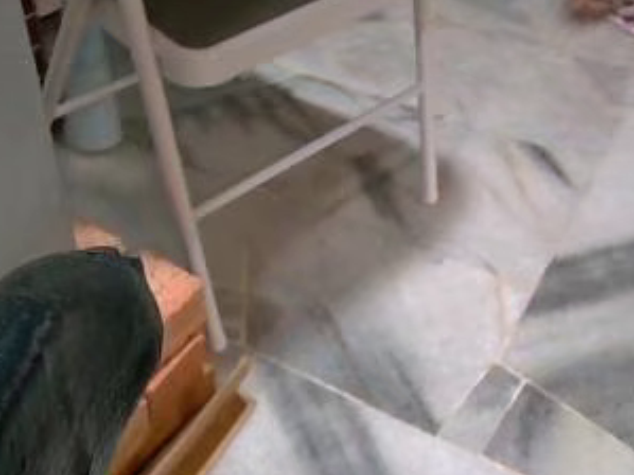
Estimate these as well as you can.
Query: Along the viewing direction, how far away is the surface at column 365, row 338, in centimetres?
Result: 106.2 centimetres
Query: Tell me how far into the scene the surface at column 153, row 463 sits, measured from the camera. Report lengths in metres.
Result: 0.879 metres
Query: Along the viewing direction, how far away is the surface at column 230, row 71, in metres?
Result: 0.834 metres
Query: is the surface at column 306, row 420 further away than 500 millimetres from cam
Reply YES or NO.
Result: YES
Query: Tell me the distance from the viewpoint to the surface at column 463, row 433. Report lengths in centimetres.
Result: 97.4 centimetres
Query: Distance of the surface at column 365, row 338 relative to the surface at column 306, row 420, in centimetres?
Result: 13.9 centimetres
